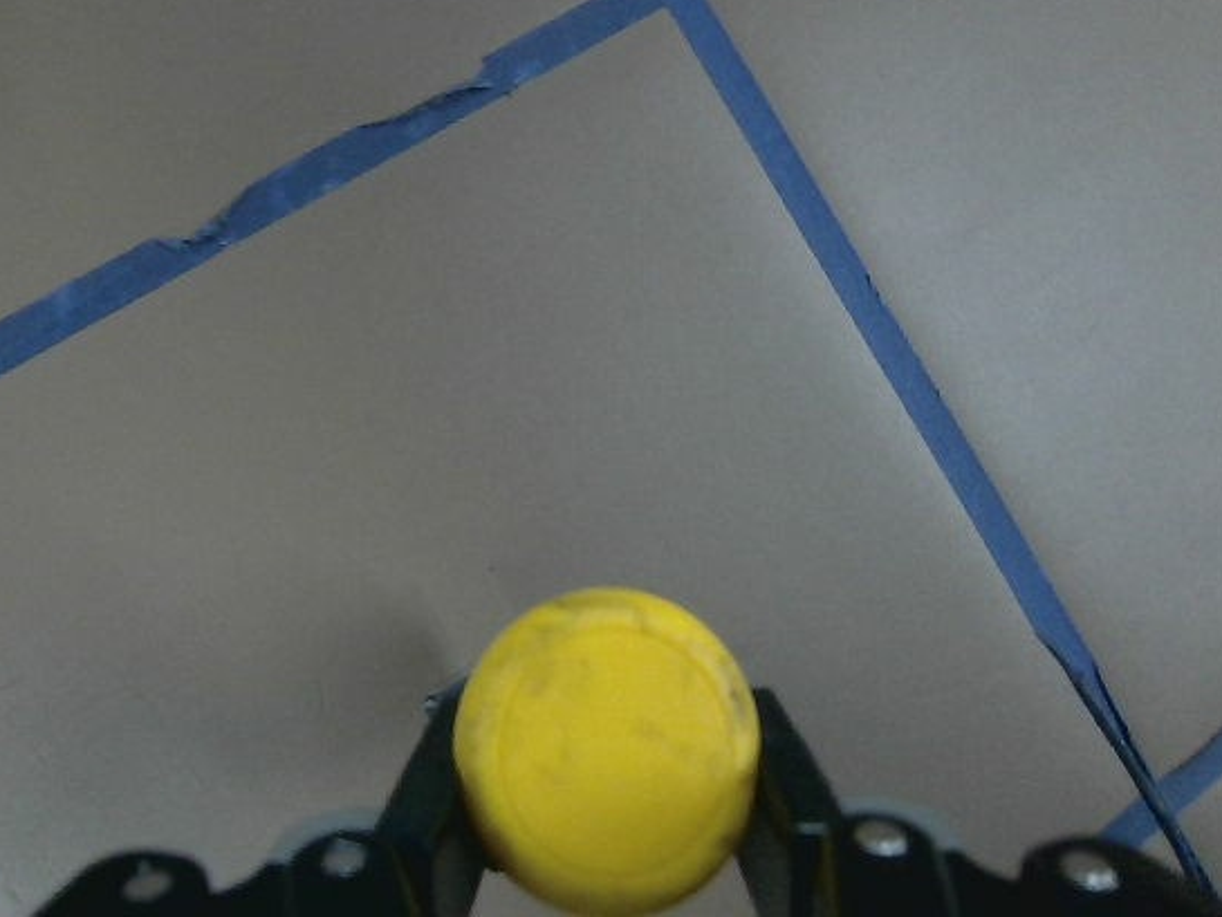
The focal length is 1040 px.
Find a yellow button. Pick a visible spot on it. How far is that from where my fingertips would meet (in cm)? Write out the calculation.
Where the fingertips would meet: at (599, 754), depth ~ 16.0 cm
Yellow button: at (604, 732), depth ~ 12.9 cm
Ahead = object depth - fingertip depth = 12.9 - 16.0 = -3.1 cm
Right of the fingertips ~ -0.2 cm
Down from the fingertips ~ -1.4 cm
Distance = sqrt(ahead**2 + right**2 + down**2) = sqrt((-3.1)**2 + (-0.2)**2 + (-1.4)**2) = 3.4 cm
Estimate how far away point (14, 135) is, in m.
0.221
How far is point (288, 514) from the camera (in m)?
0.226
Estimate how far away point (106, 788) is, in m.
0.216
